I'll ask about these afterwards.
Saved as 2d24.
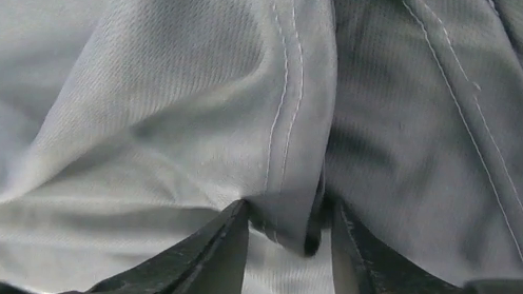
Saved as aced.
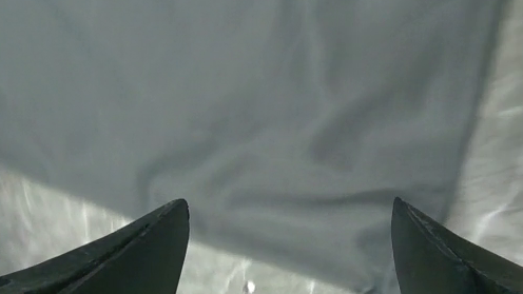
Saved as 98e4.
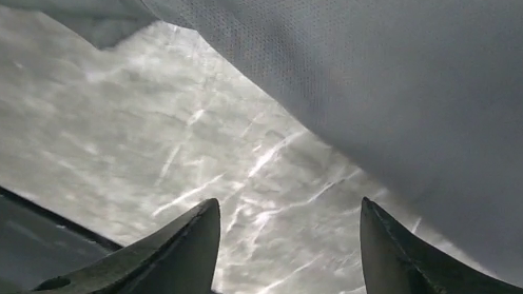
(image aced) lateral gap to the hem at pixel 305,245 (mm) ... right by 6
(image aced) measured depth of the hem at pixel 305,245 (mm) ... 279
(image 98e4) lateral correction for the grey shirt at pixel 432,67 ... right
